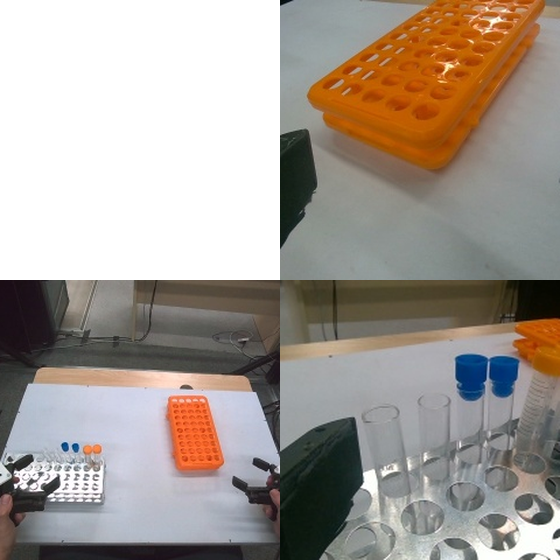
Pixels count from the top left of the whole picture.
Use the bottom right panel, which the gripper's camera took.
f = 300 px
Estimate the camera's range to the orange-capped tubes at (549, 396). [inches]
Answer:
6.4 inches
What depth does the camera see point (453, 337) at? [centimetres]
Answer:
58.9 centimetres
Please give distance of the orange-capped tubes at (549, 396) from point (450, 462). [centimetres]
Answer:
7.0 centimetres
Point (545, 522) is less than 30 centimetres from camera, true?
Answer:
Yes
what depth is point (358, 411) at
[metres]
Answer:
0.329 metres
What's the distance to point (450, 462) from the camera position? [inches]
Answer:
6.2 inches
